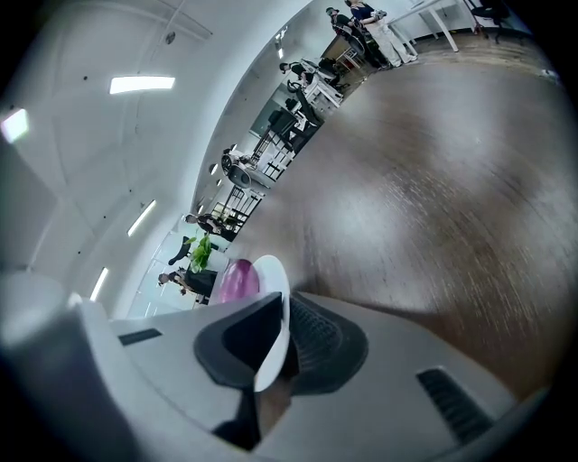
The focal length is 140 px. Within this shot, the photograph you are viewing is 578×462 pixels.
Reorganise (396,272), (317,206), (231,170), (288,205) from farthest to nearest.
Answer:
(231,170) → (288,205) → (317,206) → (396,272)

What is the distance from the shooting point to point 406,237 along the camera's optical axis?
8.6cm

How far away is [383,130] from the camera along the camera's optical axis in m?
0.148

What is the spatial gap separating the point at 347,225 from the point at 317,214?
6.5 cm

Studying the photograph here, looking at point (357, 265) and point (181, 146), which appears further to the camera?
point (181, 146)

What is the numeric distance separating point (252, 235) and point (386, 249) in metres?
0.425

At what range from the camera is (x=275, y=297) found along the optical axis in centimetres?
9.8

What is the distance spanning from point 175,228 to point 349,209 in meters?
5.305

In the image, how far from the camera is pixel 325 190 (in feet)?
0.698

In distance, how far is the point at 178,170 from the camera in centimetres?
324.5

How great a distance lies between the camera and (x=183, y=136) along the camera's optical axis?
258.2cm

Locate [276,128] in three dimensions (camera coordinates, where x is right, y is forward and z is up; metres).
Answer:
(-0.224, 2.401, 2.020)

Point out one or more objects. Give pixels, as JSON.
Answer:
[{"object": "eggplant", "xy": [234, 280]}]

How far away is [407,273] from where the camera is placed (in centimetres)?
7.6

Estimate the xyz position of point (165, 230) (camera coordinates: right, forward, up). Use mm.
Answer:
(-4024, 3623, -73)

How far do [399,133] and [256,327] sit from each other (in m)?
0.245

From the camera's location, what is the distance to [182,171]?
334.9 centimetres

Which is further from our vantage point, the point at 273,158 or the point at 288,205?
the point at 273,158
